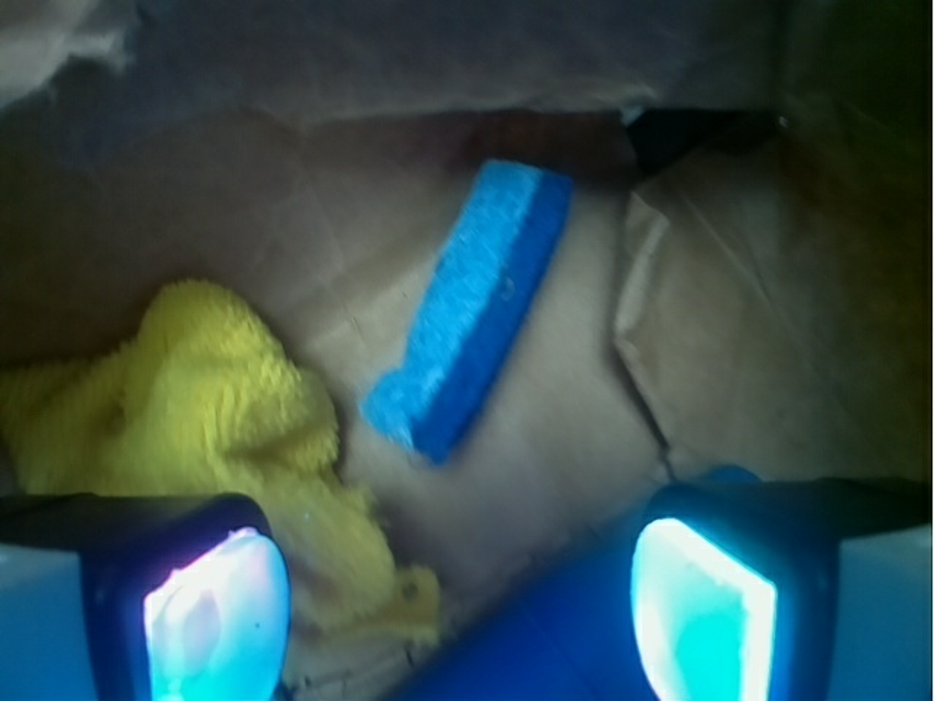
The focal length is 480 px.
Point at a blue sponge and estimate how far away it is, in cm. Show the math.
Position in the image: (475, 307)
Edge pixels: (403, 445), (541, 170)
Size in the image = sqrt((541 - 403)^2 + (445 - 170)^2) = 308 px
True size: about 6.5 cm
Distance = focal length * true size / size in the image = 480 * 6.5 / 308 = 10.1 cm
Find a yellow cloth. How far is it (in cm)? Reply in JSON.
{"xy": [190, 408], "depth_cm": 7.9}
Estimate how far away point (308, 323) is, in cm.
11.9
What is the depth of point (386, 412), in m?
0.092
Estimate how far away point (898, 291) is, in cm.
11.0
